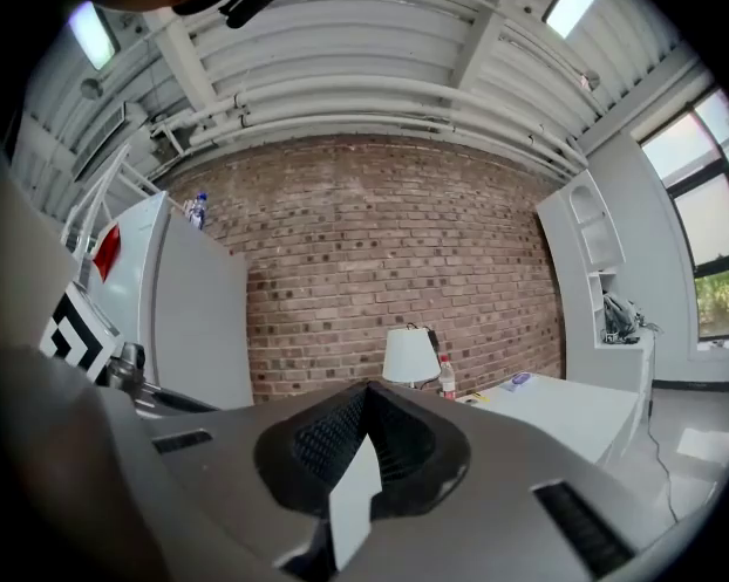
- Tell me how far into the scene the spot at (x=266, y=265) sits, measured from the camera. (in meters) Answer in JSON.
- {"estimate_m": 0.878}
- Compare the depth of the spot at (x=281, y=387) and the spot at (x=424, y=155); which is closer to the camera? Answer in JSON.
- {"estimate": "spot at (x=281, y=387)"}
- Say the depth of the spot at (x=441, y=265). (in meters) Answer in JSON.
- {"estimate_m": 0.934}
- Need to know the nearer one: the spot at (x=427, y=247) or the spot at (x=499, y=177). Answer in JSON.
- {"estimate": "spot at (x=427, y=247)"}
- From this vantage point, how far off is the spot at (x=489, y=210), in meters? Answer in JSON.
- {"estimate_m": 1.035}
